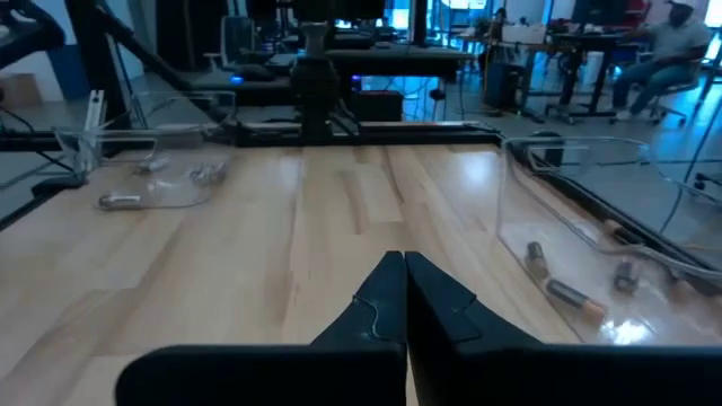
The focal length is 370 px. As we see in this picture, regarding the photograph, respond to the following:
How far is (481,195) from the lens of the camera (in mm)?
525

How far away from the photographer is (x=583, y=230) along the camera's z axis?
43.8 centimetres

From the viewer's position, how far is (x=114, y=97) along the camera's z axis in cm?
63.6

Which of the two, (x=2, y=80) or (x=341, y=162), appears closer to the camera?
(x=341, y=162)

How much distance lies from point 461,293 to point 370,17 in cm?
52.3

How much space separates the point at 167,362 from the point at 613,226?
0.494 metres

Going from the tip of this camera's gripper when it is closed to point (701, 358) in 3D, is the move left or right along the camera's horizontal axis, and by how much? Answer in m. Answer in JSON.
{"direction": "right", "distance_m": 0.021}

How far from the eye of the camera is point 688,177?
114.86 inches

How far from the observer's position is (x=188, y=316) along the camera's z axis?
302 mm

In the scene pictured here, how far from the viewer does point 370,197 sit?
512 millimetres

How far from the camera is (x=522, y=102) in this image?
4.849m

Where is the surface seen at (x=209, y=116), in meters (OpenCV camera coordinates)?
(-0.284, -0.163, 0.671)

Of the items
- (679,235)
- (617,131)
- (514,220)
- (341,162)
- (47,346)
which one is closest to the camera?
(47,346)

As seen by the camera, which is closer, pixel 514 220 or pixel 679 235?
pixel 514 220

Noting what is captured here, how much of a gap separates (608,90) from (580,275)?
5.458 meters

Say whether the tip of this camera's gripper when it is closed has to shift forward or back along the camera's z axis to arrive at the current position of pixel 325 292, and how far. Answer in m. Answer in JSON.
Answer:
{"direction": "forward", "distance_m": 0.223}

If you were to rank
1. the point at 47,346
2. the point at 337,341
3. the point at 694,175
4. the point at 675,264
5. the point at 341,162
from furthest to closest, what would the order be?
the point at 694,175 → the point at 341,162 → the point at 675,264 → the point at 47,346 → the point at 337,341

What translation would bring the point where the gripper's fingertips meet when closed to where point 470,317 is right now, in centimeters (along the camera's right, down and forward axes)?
(0.9, 0.2, -4.3)

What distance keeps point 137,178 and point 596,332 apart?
2.016 ft

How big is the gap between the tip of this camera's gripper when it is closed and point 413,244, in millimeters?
303

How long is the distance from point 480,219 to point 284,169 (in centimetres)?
32.0

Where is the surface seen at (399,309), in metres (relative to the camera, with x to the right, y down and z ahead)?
(0.007, 0.020, 0.070)

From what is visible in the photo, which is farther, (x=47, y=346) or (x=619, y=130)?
(x=619, y=130)

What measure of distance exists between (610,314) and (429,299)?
1.041 feet

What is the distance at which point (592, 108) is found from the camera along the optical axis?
14.825 feet

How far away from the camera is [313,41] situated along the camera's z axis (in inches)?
25.34

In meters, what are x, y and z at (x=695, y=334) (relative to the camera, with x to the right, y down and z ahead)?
(0.266, 0.103, 0.292)
